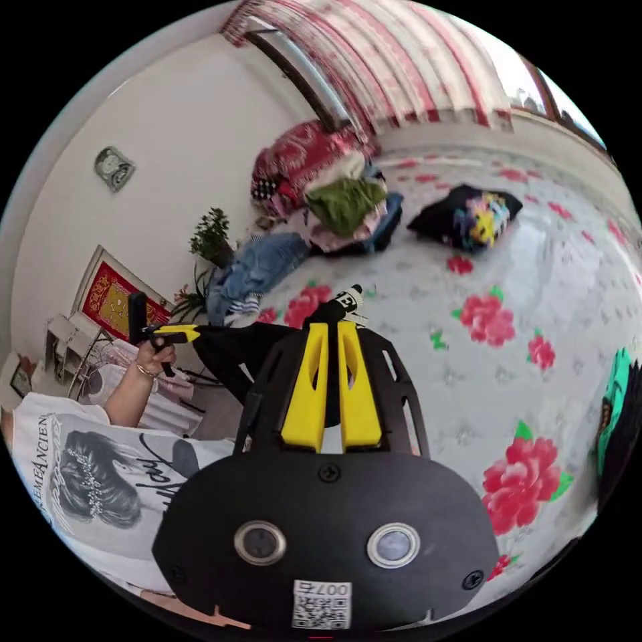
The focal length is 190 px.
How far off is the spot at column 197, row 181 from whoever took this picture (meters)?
1.337 meters
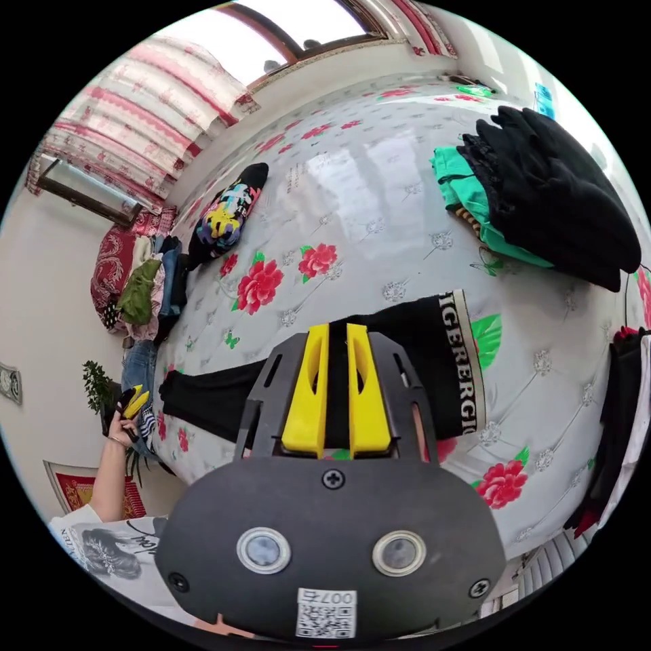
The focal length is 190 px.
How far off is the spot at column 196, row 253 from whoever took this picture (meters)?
0.597 meters
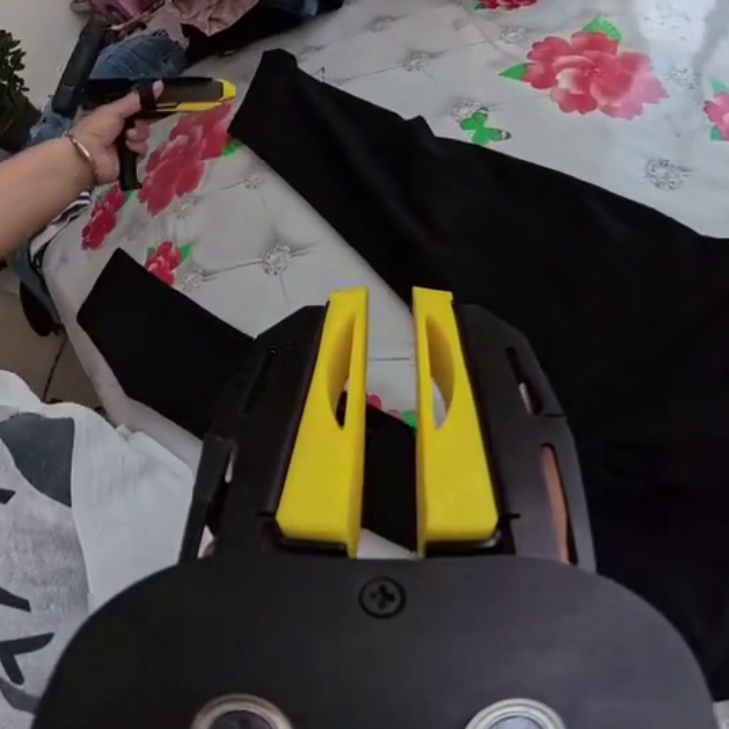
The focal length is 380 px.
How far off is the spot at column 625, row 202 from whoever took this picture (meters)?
0.265 meters
